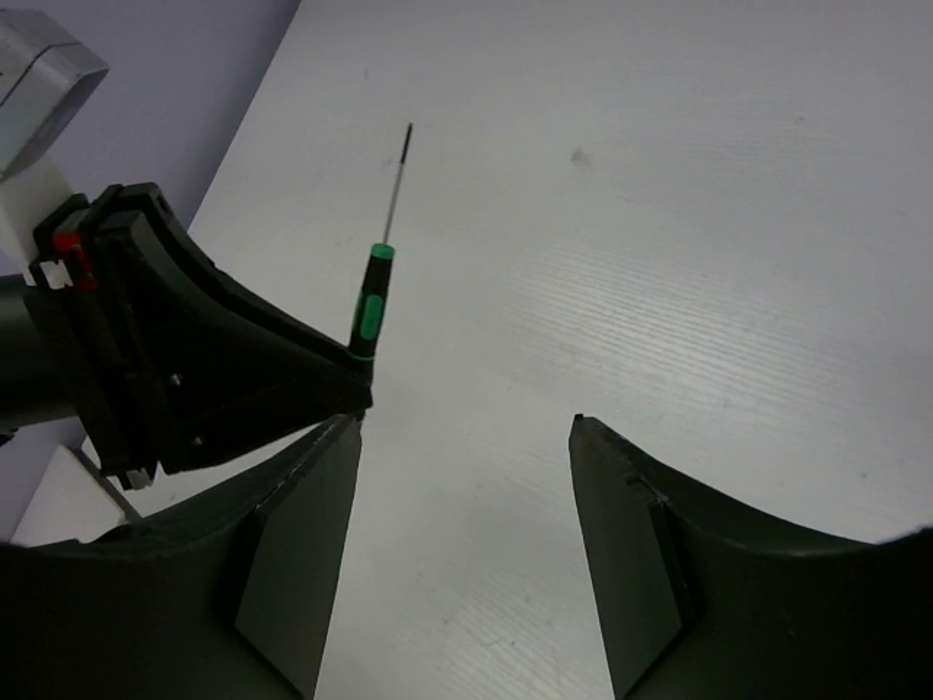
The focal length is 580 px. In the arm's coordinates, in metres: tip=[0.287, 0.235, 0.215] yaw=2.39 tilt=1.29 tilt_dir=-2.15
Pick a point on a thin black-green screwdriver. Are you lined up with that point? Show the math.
Thin black-green screwdriver: at (373, 292)
Where the gripper would land, going straight down: (663, 507)
Offset right in the image ~ -0.064 m
Offset up in the image ~ 0.073 m
Image right, in the arm's axes = (cos(yaw), sin(yaw)) = (cos(2.39), sin(2.39)) = (-0.731, 0.683)
Image up, in the arm's axes = (-sin(yaw), cos(yaw)) = (-0.683, -0.731)
Move = offset right * image right + offset up * image up = -0.064 * (-0.731, 0.683) + 0.073 * (-0.683, -0.731) = (-0.003, -0.097) m
Goal = tip + move = (0.287, 0.235) + (-0.003, -0.097) = (0.284, 0.138) m
Distance to move = sqrt((-0.003)**2 + (-0.097)**2) = 0.097 m
Lined up (within 0.02 m)? 0.097 >= 0.02, so no
